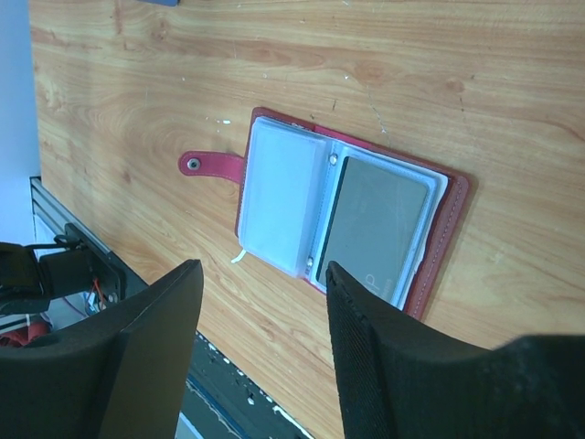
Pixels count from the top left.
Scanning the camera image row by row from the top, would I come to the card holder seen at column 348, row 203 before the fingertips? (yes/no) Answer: yes
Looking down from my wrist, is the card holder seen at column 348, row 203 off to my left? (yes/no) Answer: no
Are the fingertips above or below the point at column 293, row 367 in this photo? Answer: above
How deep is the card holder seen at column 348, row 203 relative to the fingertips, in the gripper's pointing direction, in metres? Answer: about 0.073 metres
